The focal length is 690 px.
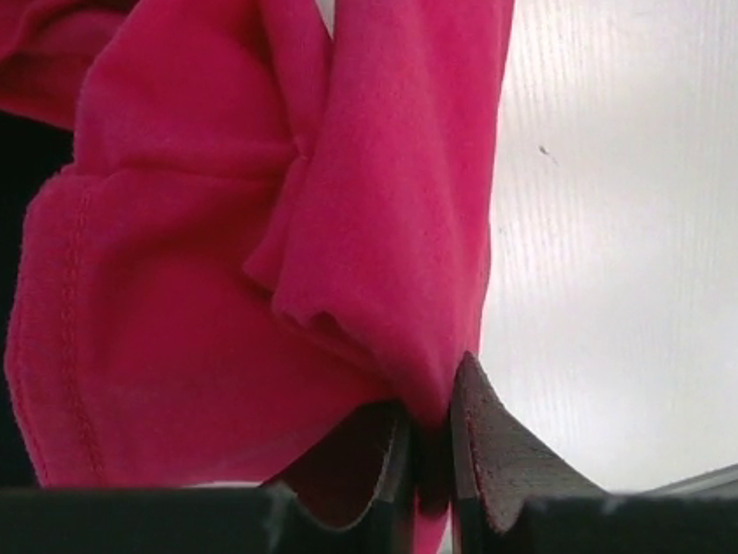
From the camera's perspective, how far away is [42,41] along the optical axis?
0.687ft

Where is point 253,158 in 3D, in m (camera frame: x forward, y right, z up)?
(0.147, -0.025, 0.024)

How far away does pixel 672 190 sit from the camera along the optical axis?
0.400m

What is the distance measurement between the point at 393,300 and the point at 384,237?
11 millimetres

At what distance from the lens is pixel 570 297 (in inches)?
16.38

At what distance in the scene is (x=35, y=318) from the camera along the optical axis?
0.471 feet

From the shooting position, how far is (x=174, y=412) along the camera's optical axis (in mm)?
141

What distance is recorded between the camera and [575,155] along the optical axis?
0.382 meters

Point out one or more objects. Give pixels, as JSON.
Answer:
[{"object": "pink cloth", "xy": [281, 209]}]

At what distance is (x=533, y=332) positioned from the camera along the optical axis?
42.1 cm

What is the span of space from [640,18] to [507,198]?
4.77 inches

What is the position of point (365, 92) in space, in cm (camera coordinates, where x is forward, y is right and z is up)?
(12.9, -0.1, 3.4)

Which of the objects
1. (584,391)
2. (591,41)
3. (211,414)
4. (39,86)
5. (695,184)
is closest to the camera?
(211,414)

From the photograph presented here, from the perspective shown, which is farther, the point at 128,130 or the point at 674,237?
the point at 674,237

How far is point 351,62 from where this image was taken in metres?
0.134
